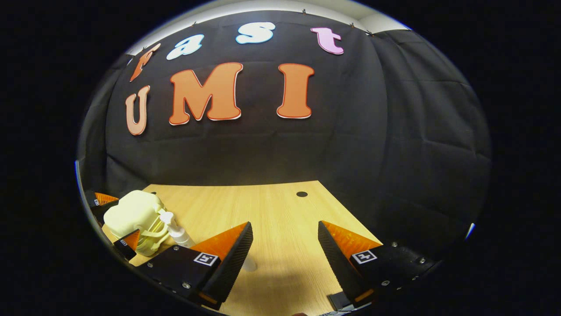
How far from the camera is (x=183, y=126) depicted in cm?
52.6

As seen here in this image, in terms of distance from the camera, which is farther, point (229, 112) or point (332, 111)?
point (332, 111)

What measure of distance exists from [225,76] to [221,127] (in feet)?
0.868

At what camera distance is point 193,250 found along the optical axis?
6.7 cm

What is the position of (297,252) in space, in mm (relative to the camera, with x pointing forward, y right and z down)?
(315, 45, 284)

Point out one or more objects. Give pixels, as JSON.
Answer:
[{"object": "suitcase", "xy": [132, 215]}]

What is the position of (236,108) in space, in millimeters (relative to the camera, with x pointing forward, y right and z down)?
(542, -193, -261)

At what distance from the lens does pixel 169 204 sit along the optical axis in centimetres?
48.2

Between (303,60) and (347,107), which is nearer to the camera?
(303,60)

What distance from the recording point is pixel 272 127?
2.032 feet

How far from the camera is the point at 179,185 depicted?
66.6 centimetres

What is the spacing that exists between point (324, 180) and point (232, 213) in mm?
560

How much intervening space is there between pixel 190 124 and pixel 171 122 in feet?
0.382

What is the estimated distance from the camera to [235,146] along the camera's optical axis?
62.5 centimetres

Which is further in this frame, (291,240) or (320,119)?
(320,119)

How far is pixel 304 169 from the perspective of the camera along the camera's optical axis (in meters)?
0.752

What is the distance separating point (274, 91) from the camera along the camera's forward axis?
0.548 metres

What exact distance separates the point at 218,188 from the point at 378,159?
0.927m
